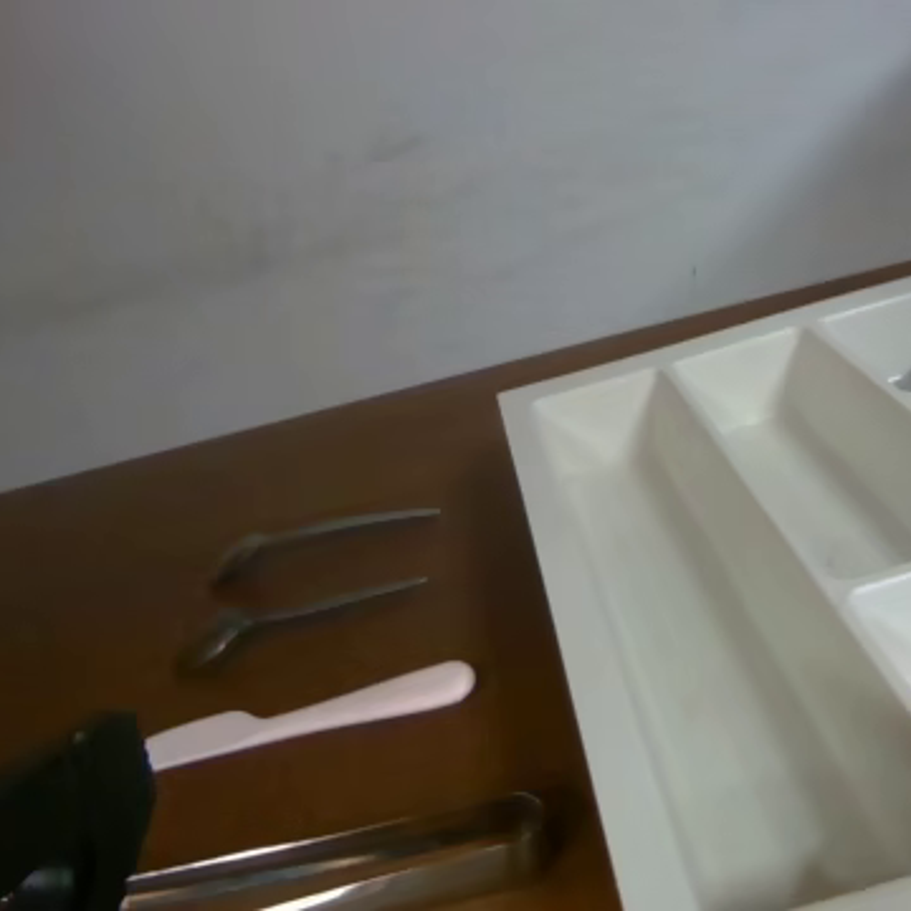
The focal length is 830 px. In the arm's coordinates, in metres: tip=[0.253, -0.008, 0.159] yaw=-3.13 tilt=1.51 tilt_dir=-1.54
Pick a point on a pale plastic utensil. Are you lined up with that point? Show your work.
Pale plastic utensil: pixel (431, 687)
Where the gripper would land if it went straight down: below the picture
Gap right in the picture ~ -0.086 m
Gap up in the picture ~ 0.184 m
Picture right, in the arm's axes = (cos(yaw), sin(yaw)) = (cos(-3.13), sin(-3.13)) = (-1.000, -0.012)
Picture up, in the arm's axes = (-sin(yaw), cos(yaw)) = (0.012, -1.000)
Move = gap right * picture right + gap up * picture up = -0.086 * (-1.000, -0.012) + 0.184 * (0.012, -1.000) = (0.088, -0.183) m
New position = tip + move = (0.253, -0.008) + (0.088, -0.183) = (0.341, -0.191) m
Distance to move = sqrt(0.088**2 + (-0.183)**2) = 0.203 m
Lined up (within 0.02 m)? 0.203 >= 0.02, so no
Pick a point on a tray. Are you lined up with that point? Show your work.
Tray: pixel (821, 573)
Where the gripper would land if it went straight down: below the picture
Gap right in the picture ~ 0.071 m
Gap up in the picture ~ 0.159 m
Picture right, in the arm's axes = (cos(yaw), sin(yaw)) = (cos(-3.13), sin(-3.13)) = (-1.000, -0.012)
Picture up, in the arm's axes = (-sin(yaw), cos(yaw)) = (0.012, -1.000)
Move = gap right * picture right + gap up * picture up = 0.071 * (-1.000, -0.012) + 0.159 * (0.012, -1.000) = (-0.069, -0.160) m
New position = tip + move = (0.253, -0.008) + (-0.069, -0.160) = (0.184, -0.168) m
Distance to move = sqrt((-0.069)**2 + (-0.160)**2) = 0.174 m
Lined up (within 0.02 m)? 0.174 >= 0.02, so no
